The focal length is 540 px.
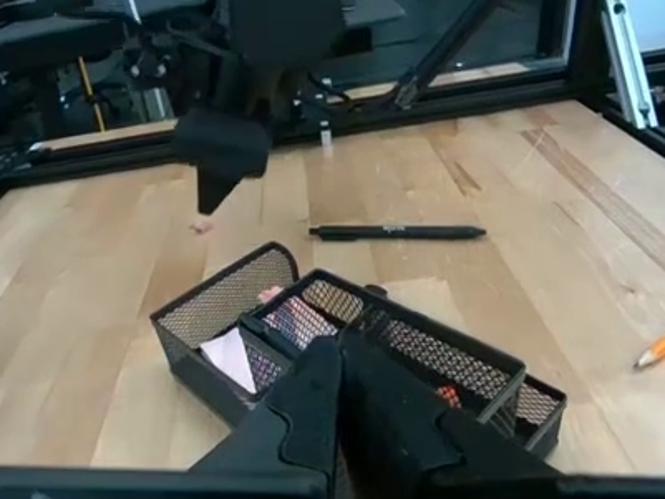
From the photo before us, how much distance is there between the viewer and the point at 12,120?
286.6 centimetres

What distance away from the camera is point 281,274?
0.39 meters

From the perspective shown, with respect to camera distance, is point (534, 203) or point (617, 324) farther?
point (534, 203)

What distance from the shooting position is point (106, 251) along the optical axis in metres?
0.50

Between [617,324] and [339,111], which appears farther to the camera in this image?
[339,111]

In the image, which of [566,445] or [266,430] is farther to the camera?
[566,445]

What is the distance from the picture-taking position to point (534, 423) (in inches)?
10.86

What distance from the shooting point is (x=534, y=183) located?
20.36 inches

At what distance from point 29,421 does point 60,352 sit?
6.6cm

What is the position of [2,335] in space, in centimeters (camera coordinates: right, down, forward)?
(-26.6, 6.9, 40.2)

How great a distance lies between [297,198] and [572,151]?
10.95 inches

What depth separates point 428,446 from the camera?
2.53 inches

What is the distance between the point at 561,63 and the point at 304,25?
1.660 ft

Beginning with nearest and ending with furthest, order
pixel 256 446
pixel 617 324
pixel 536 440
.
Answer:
1. pixel 256 446
2. pixel 536 440
3. pixel 617 324

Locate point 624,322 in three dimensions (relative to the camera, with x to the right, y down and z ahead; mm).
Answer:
(181, 46, 353)

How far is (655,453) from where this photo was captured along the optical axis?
274 millimetres

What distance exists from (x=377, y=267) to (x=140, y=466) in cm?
22.8

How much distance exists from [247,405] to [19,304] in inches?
11.31

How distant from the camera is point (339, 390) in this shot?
0.269 ft

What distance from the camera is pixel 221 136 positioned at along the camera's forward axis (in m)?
0.35

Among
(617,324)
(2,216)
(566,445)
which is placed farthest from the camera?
(2,216)

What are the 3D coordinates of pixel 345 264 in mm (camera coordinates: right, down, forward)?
(9, 12, 438)

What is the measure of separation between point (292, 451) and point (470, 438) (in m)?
0.02
